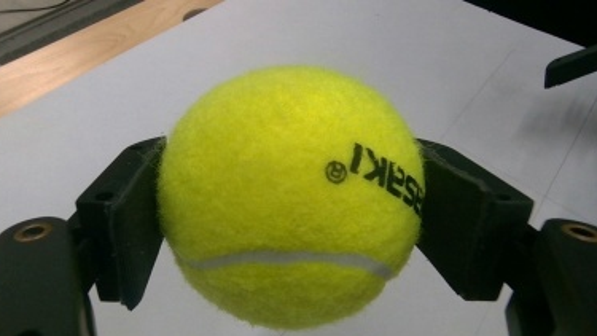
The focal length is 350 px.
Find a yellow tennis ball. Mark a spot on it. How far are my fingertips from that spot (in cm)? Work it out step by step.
Where the fingertips would meet: at (278, 176), depth ≈ 10.8 cm
Yellow tennis ball: at (292, 190), depth ≈ 7.5 cm
Ahead = object depth − fingertip depth = 7.5 − 10.8 = -3.3 cm
Right of the fingertips ≈ 0.2 cm
Down from the fingertips ≈ 0.4 cm
Distance = √(ahead² + right² + down²) = √((-3.3)² + 0.2² + 0.4²) = 3.3 cm
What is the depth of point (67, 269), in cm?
6.3
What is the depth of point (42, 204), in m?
0.25
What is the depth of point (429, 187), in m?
0.10
